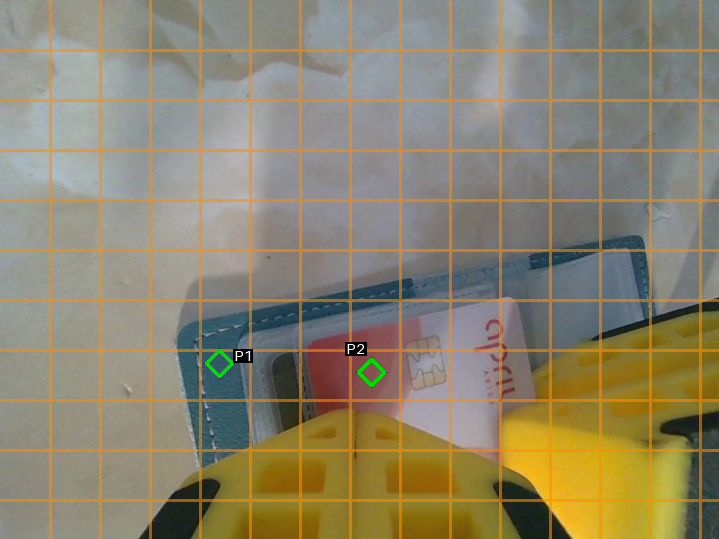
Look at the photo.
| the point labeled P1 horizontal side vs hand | Left |
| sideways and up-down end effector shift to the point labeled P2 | Right by 0.3 cm, up by 1.0 cm |
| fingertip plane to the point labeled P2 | 0.9 cm |
